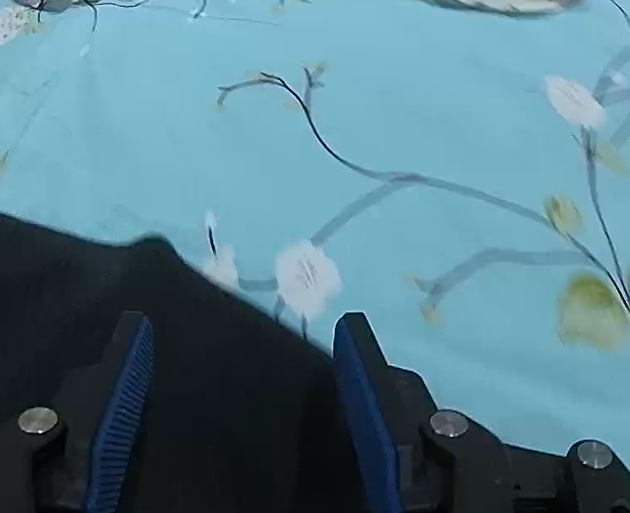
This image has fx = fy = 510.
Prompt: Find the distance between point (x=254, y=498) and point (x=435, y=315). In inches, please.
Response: 3.5 inches

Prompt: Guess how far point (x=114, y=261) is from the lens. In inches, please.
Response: 7.1 inches

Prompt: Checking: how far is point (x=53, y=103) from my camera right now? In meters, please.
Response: 0.264 meters

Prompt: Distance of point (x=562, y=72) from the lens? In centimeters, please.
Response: 23.6 centimeters

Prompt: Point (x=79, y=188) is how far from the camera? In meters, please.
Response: 0.230 meters

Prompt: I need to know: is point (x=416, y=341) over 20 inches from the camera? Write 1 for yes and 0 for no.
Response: 0

